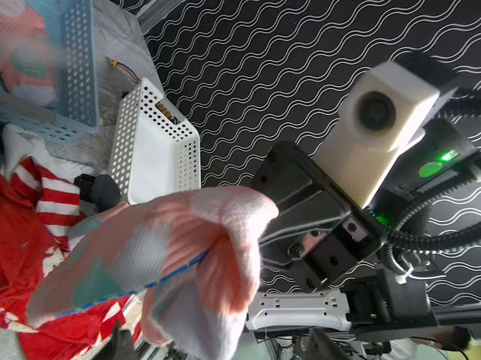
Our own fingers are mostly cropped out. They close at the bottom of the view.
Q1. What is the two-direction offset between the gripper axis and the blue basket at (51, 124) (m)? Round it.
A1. 0.24 m to the left, then 0.03 m up.

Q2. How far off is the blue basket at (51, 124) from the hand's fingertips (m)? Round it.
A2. Approximately 0.38 m.

